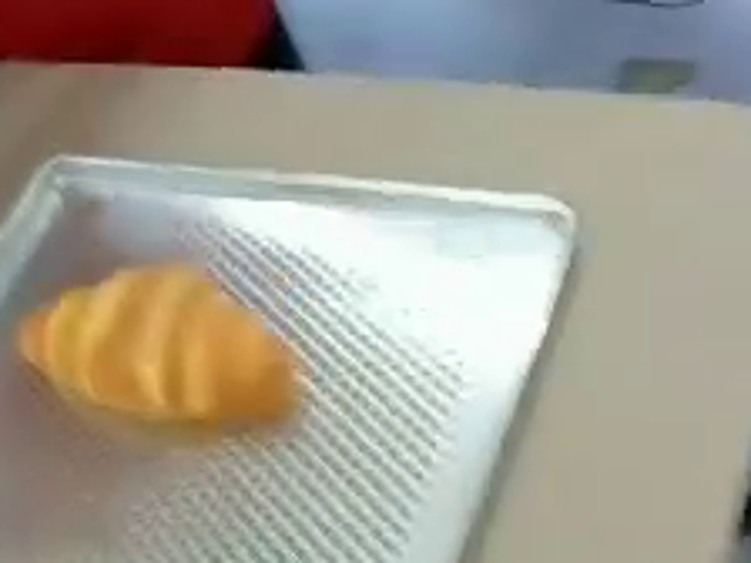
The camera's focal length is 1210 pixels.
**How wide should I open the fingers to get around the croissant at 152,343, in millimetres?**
69

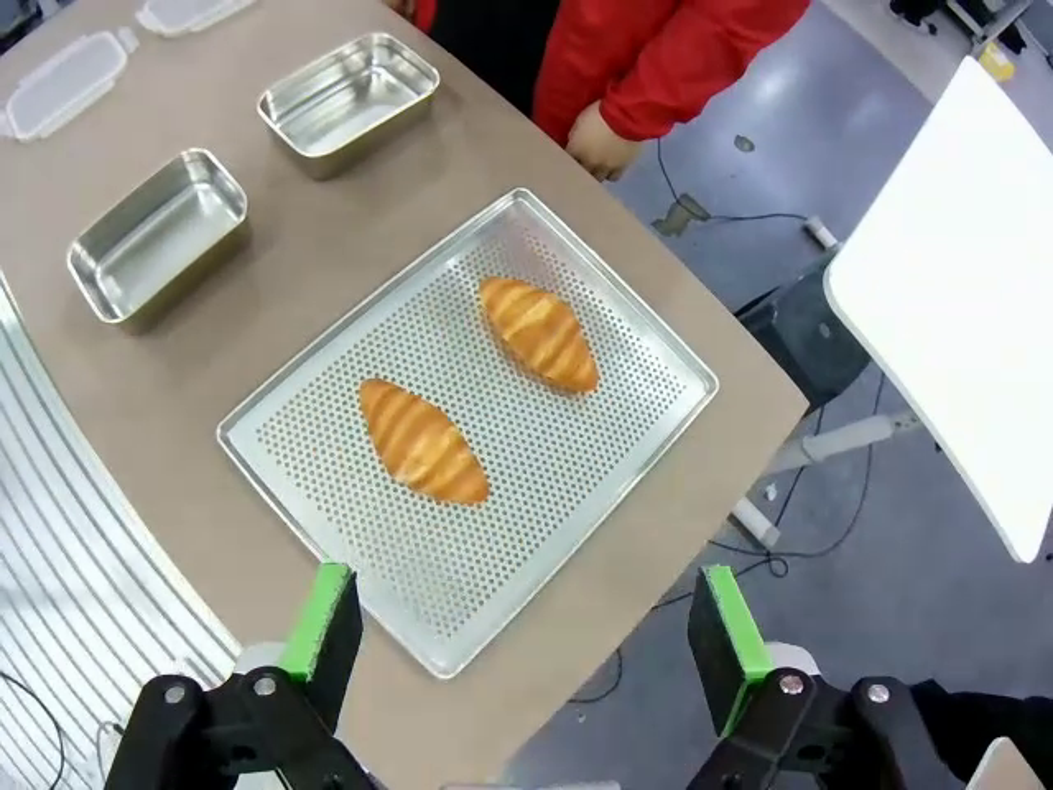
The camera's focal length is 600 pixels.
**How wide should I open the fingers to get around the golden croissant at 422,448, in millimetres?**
68

